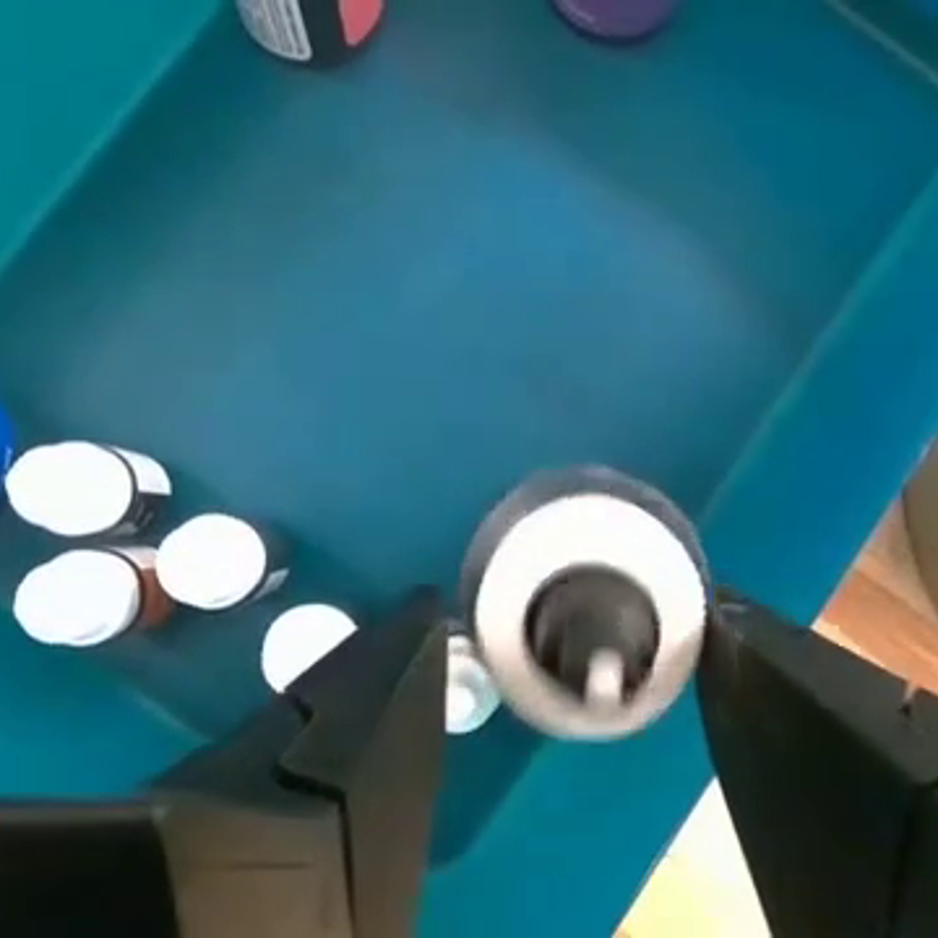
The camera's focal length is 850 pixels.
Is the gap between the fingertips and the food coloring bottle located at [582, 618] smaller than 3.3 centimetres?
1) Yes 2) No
1) Yes
